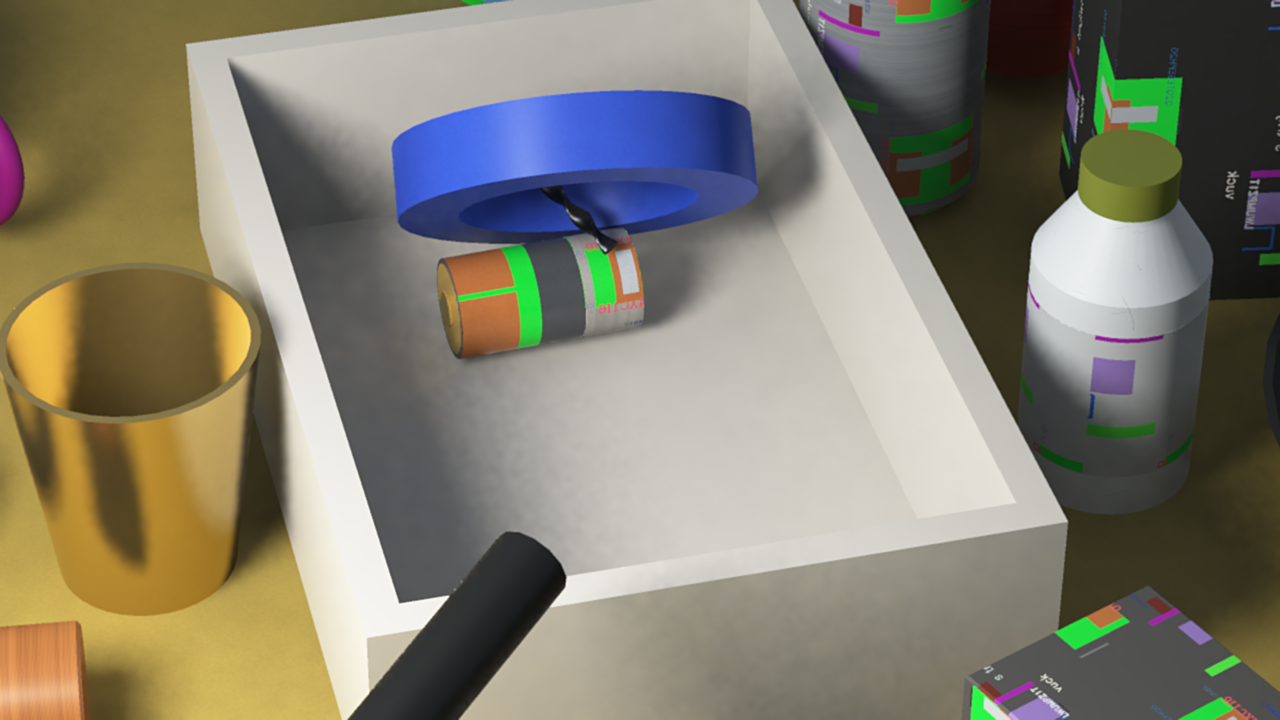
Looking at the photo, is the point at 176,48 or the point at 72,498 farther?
the point at 176,48

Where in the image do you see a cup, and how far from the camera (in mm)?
[143, 475], 1157 mm

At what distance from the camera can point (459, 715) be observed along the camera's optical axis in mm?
1016

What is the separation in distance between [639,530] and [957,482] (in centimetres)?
10.5

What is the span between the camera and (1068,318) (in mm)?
1202

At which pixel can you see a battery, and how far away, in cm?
[539, 293], 128.0 cm

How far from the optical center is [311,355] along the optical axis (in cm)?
117.9

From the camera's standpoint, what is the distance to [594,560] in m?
1.22

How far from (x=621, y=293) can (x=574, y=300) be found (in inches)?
0.62

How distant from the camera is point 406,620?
1.09 m

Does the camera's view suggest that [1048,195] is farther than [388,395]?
Yes

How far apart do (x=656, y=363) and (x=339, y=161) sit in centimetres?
13.4

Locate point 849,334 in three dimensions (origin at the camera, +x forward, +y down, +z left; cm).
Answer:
(128.1, -0.8, -6.7)

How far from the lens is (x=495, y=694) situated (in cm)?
110.6

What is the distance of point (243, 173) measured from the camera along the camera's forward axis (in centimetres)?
125.3

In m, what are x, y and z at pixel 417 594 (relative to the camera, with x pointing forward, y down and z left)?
(1.205, 0.071, 0.067)

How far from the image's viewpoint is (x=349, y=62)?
1.32m

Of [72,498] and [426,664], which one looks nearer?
[426,664]

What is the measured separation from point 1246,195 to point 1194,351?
10.3cm
